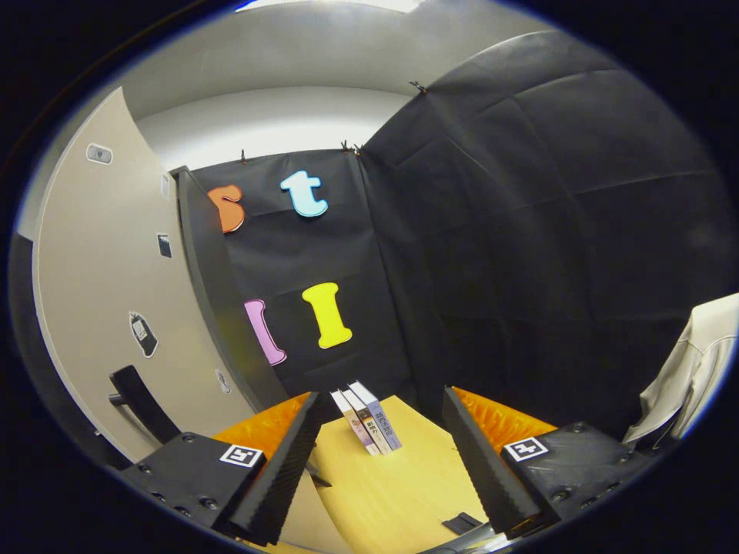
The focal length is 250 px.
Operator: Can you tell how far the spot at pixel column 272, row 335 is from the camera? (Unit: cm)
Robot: 24.7 centimetres.
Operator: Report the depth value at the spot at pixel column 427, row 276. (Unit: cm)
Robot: 25.7 centimetres.
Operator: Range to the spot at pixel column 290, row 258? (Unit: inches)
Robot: 10.5 inches.
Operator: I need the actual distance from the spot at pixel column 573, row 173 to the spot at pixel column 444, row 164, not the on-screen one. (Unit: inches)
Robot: 4.5 inches.
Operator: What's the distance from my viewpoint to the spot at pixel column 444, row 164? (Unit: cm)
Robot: 19.2 centimetres.
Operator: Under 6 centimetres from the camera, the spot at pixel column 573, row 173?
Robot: No.
